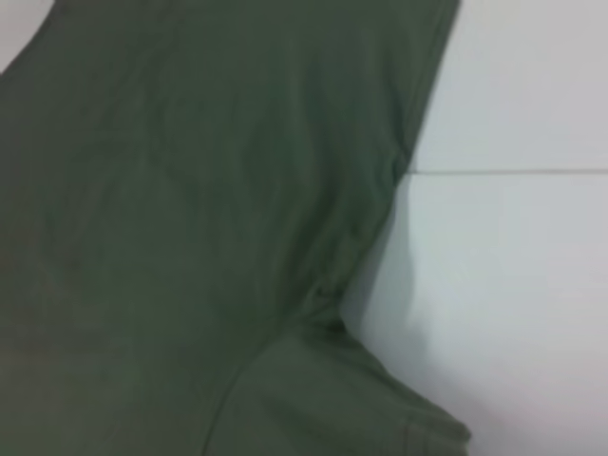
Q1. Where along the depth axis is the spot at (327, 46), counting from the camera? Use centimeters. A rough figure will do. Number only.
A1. 52

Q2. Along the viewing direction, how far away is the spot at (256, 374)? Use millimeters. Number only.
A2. 337

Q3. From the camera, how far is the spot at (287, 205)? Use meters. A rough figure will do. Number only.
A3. 0.41

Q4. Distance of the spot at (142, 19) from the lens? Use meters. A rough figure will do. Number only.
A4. 0.67

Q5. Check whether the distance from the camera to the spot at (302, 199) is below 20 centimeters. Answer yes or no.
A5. no

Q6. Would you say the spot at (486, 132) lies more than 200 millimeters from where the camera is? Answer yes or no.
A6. yes

